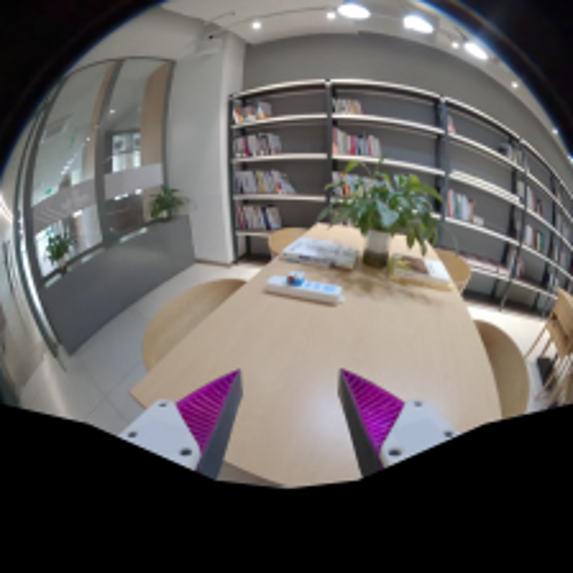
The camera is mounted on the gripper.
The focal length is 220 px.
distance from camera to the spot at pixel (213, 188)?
2178 mm
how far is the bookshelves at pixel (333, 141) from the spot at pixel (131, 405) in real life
2529 mm
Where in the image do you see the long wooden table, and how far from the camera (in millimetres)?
(321, 346), 427 mm
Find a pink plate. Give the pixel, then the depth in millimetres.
pink plate not visible
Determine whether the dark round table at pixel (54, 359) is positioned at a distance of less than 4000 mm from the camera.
no dark round table in this image
